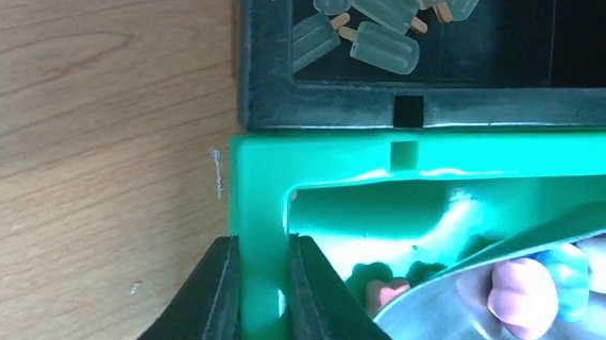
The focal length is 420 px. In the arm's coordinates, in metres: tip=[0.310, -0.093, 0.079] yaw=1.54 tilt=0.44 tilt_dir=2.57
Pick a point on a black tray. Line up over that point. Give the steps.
Black tray: at (524, 62)
Where the gripper would land: (264, 261)
Error right in the image ≈ 0.131 m
Error up in the image ≈ 0.051 m
Image right, in the arm's axes = (cos(yaw), sin(yaw)) = (cos(1.54), sin(1.54)) = (0.031, 1.000)
Image up, in the arm's axes = (-sin(yaw), cos(yaw)) = (-1.000, 0.031)
Move = error right · image right + error up · image up = 0.131 · (0.031, 1.000) + 0.051 · (-1.000, 0.031) = (-0.047, 0.133) m
Goal = tip + move = (0.310, -0.093) + (-0.047, 0.133) = (0.263, 0.040) m
Length of the move = √((-0.047)² + 0.133²) = 0.141 m
Lined up before moving (within 0.02 m)? 0.141 ≥ 0.02, so no
